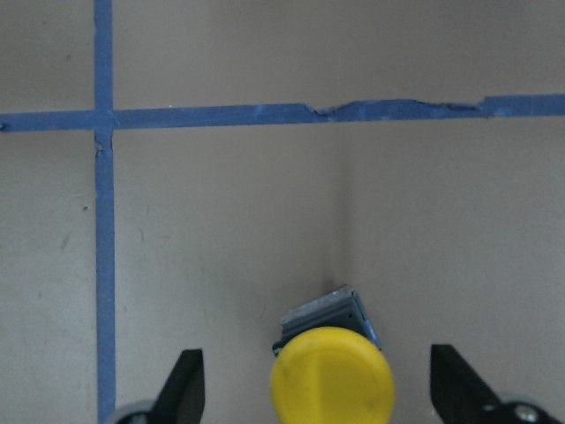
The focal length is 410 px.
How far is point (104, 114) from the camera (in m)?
0.212
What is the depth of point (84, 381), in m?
0.216
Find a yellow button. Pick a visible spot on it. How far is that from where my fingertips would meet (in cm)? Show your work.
Where the fingertips would meet: pixel (314, 359), depth ≈ 16.0 cm
Yellow button: pixel (330, 375), depth ≈ 12.8 cm
Ahead = object depth − fingertip depth = 12.8 − 16.0 = -3.2 cm
Right of the fingertips ≈ 0.3 cm
Down from the fingertips ≈ -0.7 cm
Distance = √(ahead² + right² + down²) = √((-3.2)² + 0.3² + (-0.7)²) = 3.3 cm
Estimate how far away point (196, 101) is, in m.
0.206
